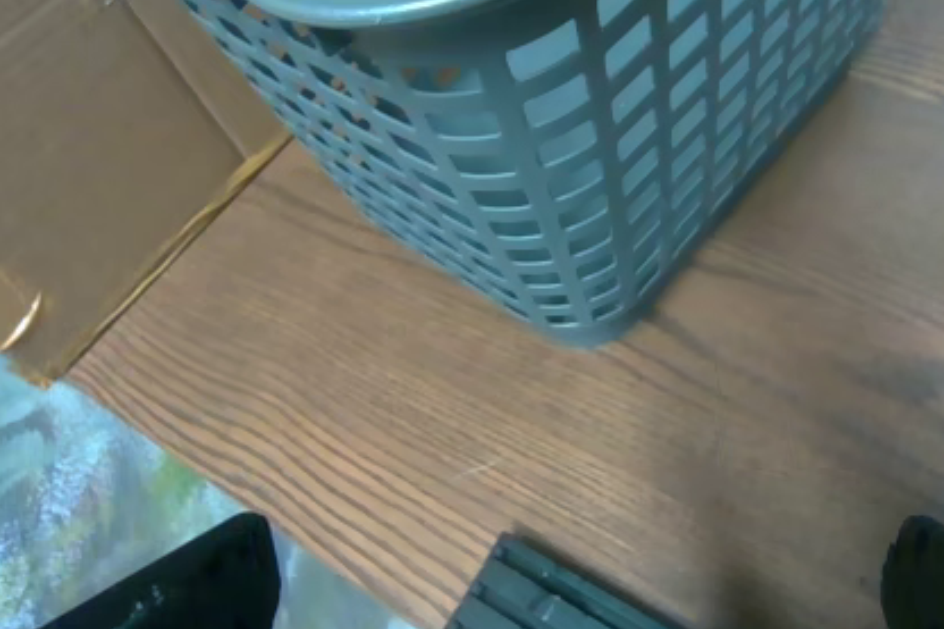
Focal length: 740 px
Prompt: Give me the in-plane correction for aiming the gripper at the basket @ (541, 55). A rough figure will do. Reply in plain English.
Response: Shift it 1cm to the left and 4cm up.

